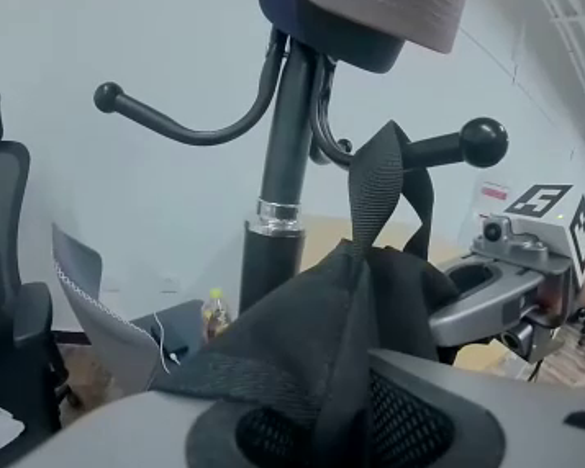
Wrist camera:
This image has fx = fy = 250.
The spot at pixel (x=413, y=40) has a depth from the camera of 10.1 centimetres.
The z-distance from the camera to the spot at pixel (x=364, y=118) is 117.0 centimetres.
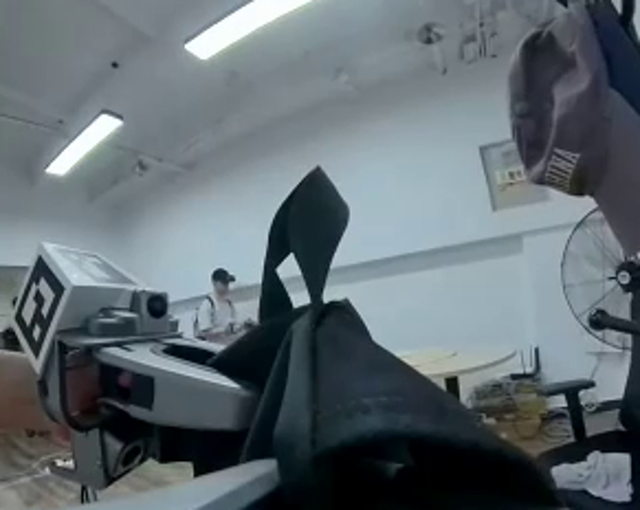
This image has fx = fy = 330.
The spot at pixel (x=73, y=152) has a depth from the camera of 260.6 centimetres.
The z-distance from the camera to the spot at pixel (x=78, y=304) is 16.6 centimetres.
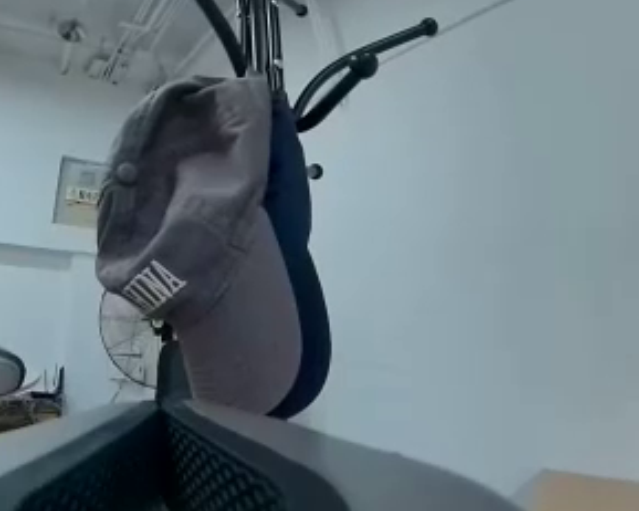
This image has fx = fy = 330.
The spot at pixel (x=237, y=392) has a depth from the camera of 21.5 centimetres.
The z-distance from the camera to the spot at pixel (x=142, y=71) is 222.5 centimetres.
